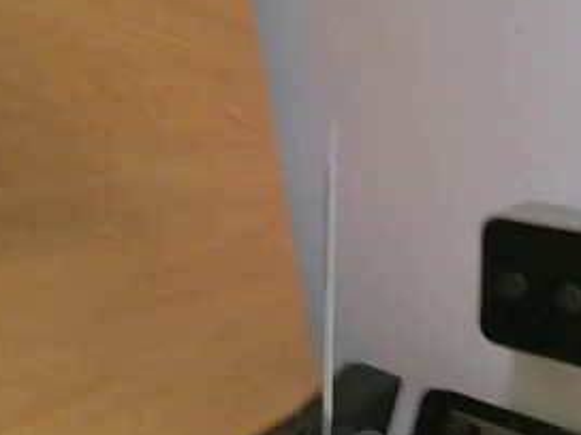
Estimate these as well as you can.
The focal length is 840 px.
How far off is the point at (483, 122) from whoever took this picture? ~30.9 inches.
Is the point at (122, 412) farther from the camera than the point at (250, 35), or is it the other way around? The point at (250, 35).
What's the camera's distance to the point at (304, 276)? ~33.2 inches.
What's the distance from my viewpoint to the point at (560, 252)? ~9.3 inches.
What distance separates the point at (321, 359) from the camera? ~32.9 inches.
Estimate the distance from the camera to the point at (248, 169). ~30.2 inches.
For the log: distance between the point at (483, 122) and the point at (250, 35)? ~9.6 inches.
